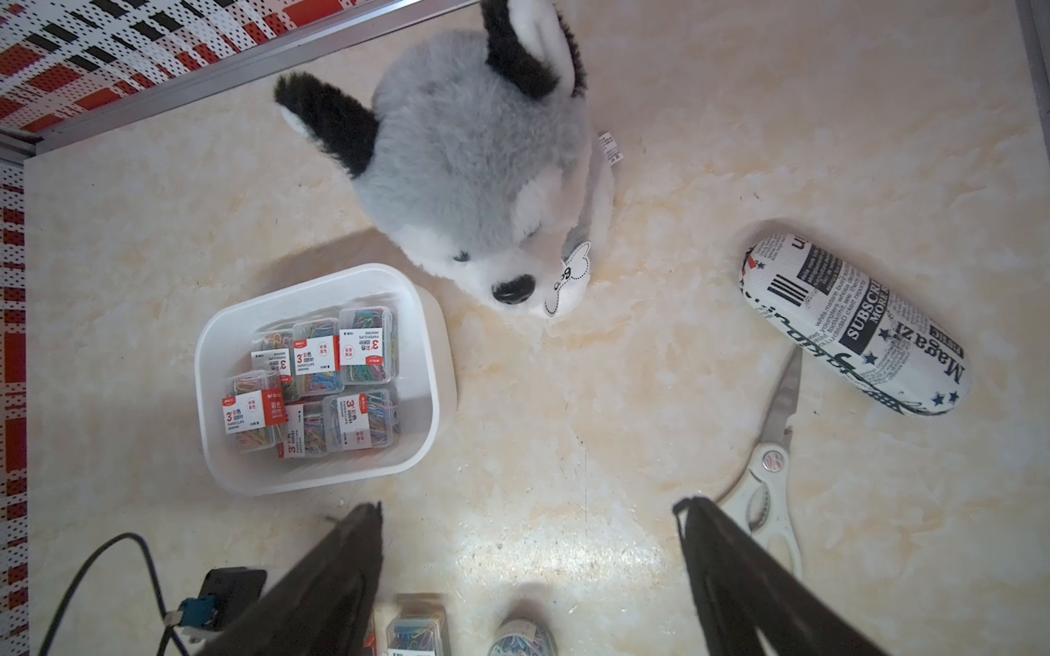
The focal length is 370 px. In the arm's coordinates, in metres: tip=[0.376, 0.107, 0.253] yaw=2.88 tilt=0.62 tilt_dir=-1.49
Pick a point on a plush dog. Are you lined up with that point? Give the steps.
Plush dog: pixel (472, 158)
Spot straight below the gripper: (594, 417)
Offset right in the image ≈ -0.030 m
Offset up in the image ≈ 0.112 m
Image right, in the arm's axes = (cos(yaw), sin(yaw)) = (cos(2.88), sin(2.88)) = (-0.966, 0.259)
Image up, in the arm's axes = (-sin(yaw), cos(yaw)) = (-0.259, -0.966)
Move = offset right × image right + offset up × image up = -0.030 × (-0.966, 0.259) + 0.112 × (-0.259, -0.966) = (0.000, -0.116) m
New position = tip + move = (0.376, 0.107) + (0.000, -0.116) = (0.376, -0.009) m
Distance to move = √(0.000² + (-0.116)²) = 0.116 m
Lined up (within 0.02 m)? 0.116 ≥ 0.02, so no
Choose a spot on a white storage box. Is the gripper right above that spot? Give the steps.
White storage box: pixel (257, 472)
Spot straight below the gripper: (594, 417)
Offset right in the image ≈ -0.323 m
Offset up in the image ≈ -0.058 m
Image right, in the arm's axes = (cos(yaw), sin(yaw)) = (cos(2.88), sin(2.88)) = (-0.966, 0.259)
Image up, in the arm's axes = (-sin(yaw), cos(yaw)) = (-0.259, -0.966)
Move = offset right × image right + offset up × image up = -0.323 × (-0.966, 0.259) + (-0.058) × (-0.259, -0.966) = (0.327, -0.028) m
New position = tip + move = (0.376, 0.107) + (0.327, -0.028) = (0.703, 0.079) m
Distance to move = √(0.327² + (-0.028)²) = 0.328 m
Lined up (within 0.02 m)? 0.328 ≥ 0.02, so no
